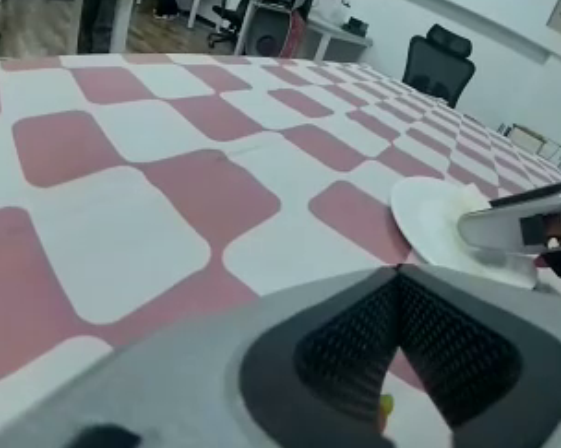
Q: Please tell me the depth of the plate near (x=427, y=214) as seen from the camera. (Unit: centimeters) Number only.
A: 22.5
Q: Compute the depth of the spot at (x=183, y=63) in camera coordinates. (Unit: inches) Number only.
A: 13.4
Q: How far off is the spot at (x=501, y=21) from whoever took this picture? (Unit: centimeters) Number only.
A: 149.2
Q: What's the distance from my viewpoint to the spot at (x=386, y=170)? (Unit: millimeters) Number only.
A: 281
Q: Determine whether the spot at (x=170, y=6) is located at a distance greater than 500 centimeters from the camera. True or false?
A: false
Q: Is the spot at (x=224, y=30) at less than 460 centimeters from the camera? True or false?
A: true
